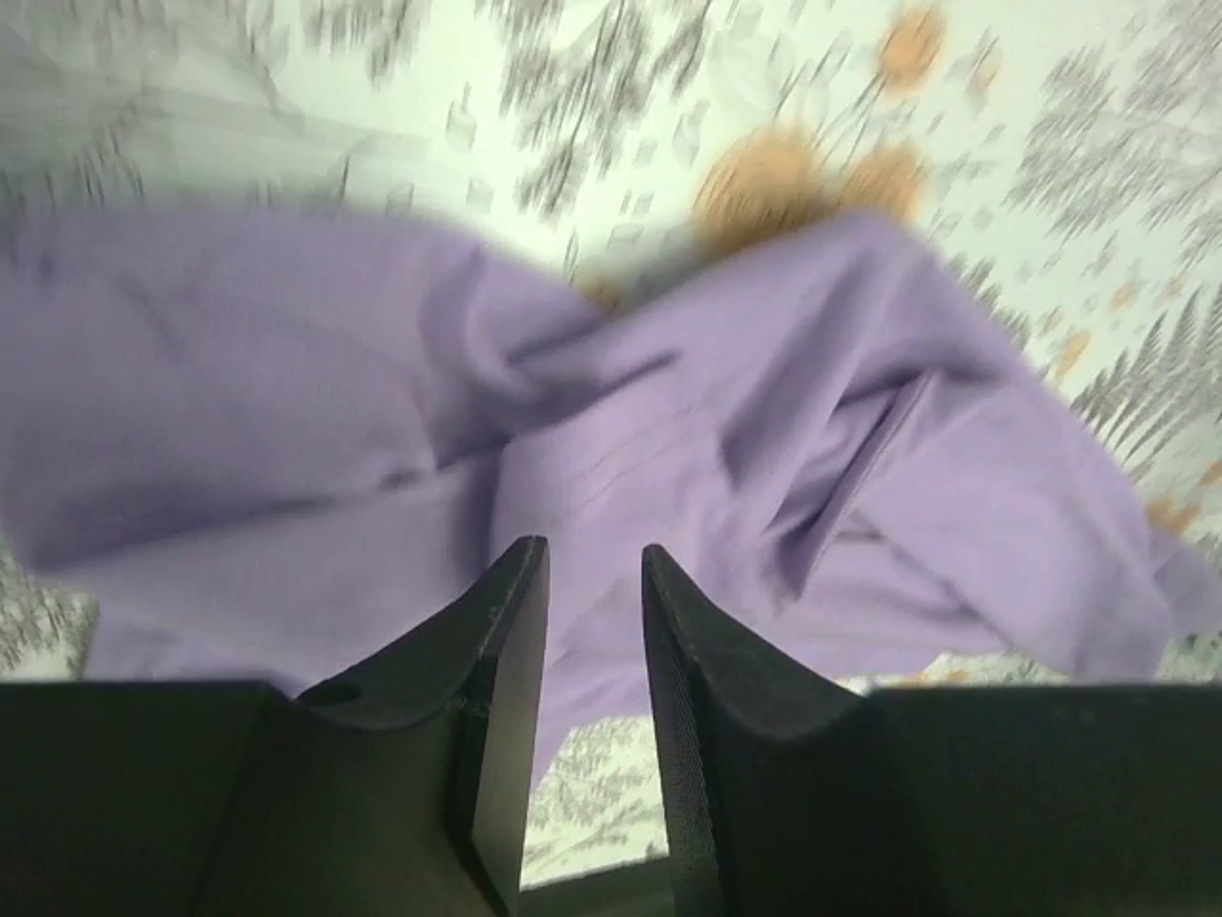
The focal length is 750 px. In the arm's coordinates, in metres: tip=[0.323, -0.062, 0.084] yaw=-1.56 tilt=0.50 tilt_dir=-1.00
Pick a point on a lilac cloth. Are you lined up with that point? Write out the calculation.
Lilac cloth: at (281, 425)
Spot straight below the gripper: (520, 453)
Gap right in the picture ≈ -0.050 m
Gap up in the picture ≈ 0.015 m
Picture right, in the arm's axes = (cos(yaw), sin(yaw)) = (cos(-1.56), sin(-1.56)) = (0.011, -1.000)
Picture up, in the arm's axes = (-sin(yaw), cos(yaw)) = (1.000, 0.011)
Move = gap right × picture right + gap up × picture up = -0.050 × (0.011, -1.000) + 0.015 × (1.000, 0.011) = (0.014, 0.050) m
Goal = tip + move = (0.323, -0.062) + (0.014, 0.050) = (0.337, -0.012) m
Length of the move = √(0.014² + 0.050²) = 0.052 m
Lined up (within 0.02 m)? 0.052 ≥ 0.02, so no
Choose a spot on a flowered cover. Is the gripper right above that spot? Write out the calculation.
Flowered cover: at (625, 142)
Spot straight below the gripper: (520, 453)
Gap right in the picture ≈ 0.040 m
Gap up in the picture ≈ 0.062 m
Picture right, in the arm's axes = (cos(yaw), sin(yaw)) = (cos(-1.56), sin(-1.56)) = (0.011, -1.000)
Picture up, in the arm's axes = (-sin(yaw), cos(yaw)) = (1.000, 0.011)
Move = gap right × picture right + gap up × picture up = 0.040 × (0.011, -1.000) + 0.062 × (1.000, 0.011) = (0.062, -0.039) m
Goal = tip + move = (0.323, -0.062) + (0.062, -0.039) = (0.385, -0.101) m
Length of the move = √(0.062² + (-0.039)²) = 0.073 m
Lined up (within 0.02 m)? 0.073 ≥ 0.02, so no
